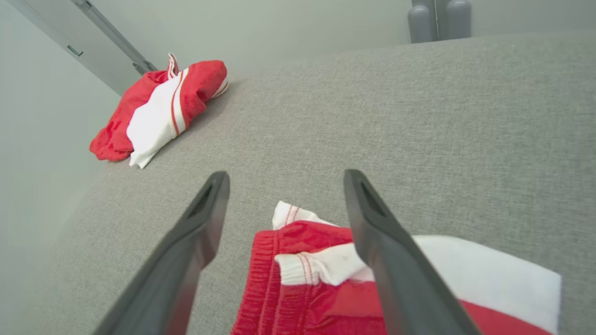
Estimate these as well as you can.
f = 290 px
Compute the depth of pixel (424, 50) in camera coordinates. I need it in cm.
29.5 cm.
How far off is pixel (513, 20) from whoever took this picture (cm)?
50.2 cm.
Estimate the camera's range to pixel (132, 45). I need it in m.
1.015 m.
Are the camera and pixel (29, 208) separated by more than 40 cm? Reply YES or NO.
YES.
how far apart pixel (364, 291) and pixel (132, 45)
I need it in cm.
119.8 cm.
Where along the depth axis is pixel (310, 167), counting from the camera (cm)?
26.2 cm.
